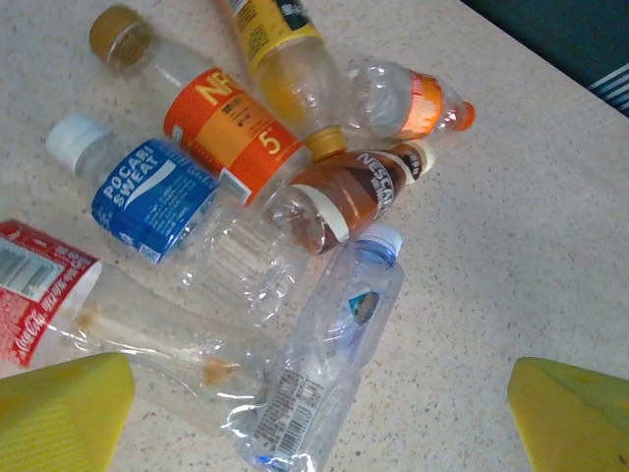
**Is the white-capped bottle at pixel <155, 201> less than 3.2 in from the gripper's fingertips?
1: Yes 2: No**
2

**Is the white cap at pixel <73, 135> less than 20 in from the gripper's fingertips?
1: No 2: Yes**
2

**Is the orange cap at pixel <470, 112> less than 9 in from the gripper's fingertips?
1: Yes 2: No**
2

